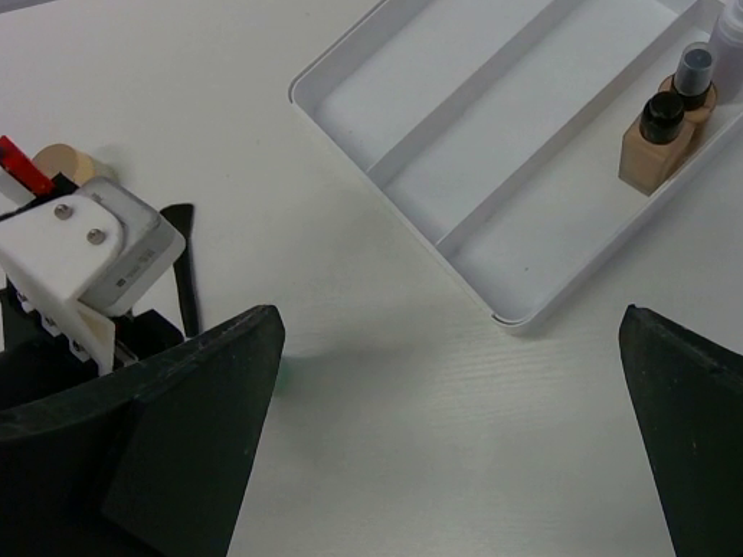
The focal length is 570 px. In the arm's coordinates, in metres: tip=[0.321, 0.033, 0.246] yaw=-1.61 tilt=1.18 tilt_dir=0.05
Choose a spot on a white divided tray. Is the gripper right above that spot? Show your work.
White divided tray: pixel (301, 88)
Spot straight below the gripper: (533, 380)
Gap right in the picture ≈ -0.170 m
Gap up in the picture ≈ 0.229 m
Picture right, in the arm's axes = (cos(yaw), sin(yaw)) = (cos(-1.61), sin(-1.61)) = (-0.039, -0.999)
Picture up, in the arm's axes = (-sin(yaw), cos(yaw)) = (0.999, -0.039)
Move = gap right × picture right + gap up × picture up = -0.170 × (-0.039, -0.999) + 0.229 × (0.999, -0.039) = (0.235, 0.161) m
Target = tip + move = (0.321, 0.033) + (0.235, 0.161) = (0.556, 0.194) m
Distance to move = √(0.235² + 0.161²) = 0.285 m
Lined up (within 0.02 m)? 0.285 ≥ 0.02, so no
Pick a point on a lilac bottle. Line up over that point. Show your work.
Lilac bottle: pixel (740, 23)
Spot straight below the gripper: (533, 380)
Gap right in the picture ≈ 0.138 m
Gap up in the picture ≈ 0.192 m
Picture right, in the arm's axes = (cos(yaw), sin(yaw)) = (cos(-1.61), sin(-1.61)) = (-0.039, -0.999)
Picture up, in the arm's axes = (-sin(yaw), cos(yaw)) = (0.999, -0.039)
Move = gap right × picture right + gap up × picture up = 0.138 × (-0.039, -0.999) + 0.192 × (0.999, -0.039) = (0.186, -0.145) m
Target = tip + move = (0.321, 0.033) + (0.186, -0.145) = (0.507, -0.112) m
Distance to move = √(0.186² + (-0.145)²) = 0.236 m
Lined up already (within 0.02 m)? 0.236 ≥ 0.02, so no
